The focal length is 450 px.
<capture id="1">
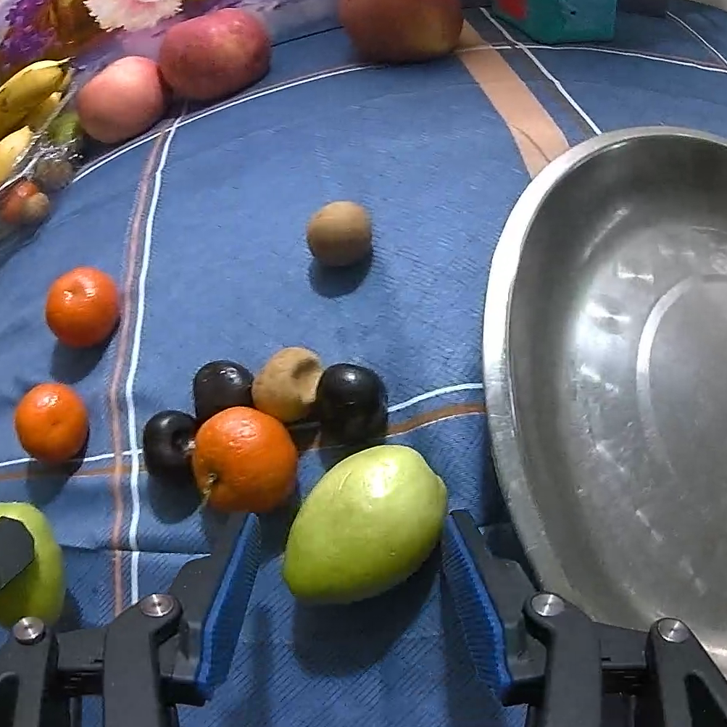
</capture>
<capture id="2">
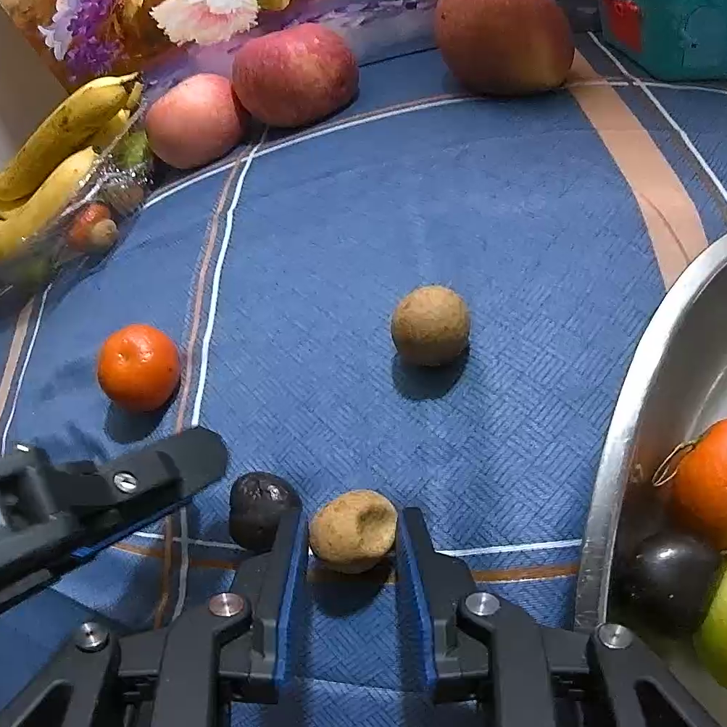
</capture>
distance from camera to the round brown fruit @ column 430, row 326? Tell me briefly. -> Measured from the camera, the round brown fruit @ column 430, row 326 is 13.2 centimeters away.
